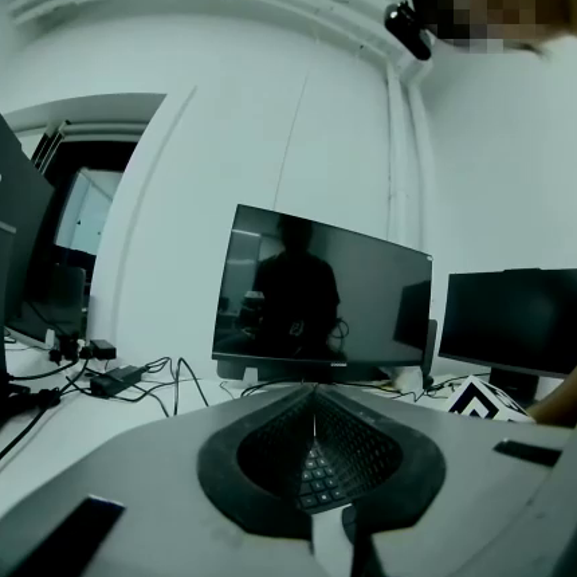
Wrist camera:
Judging by the image, how wide do you think the dark monitor seen at [310, 294] is, in m? Tell me briefly.
Roughly 0.359 m.
Let me know the depth of the dark monitor seen at [310, 294]. Measure in m. Tell me briefly.
0.490 m.
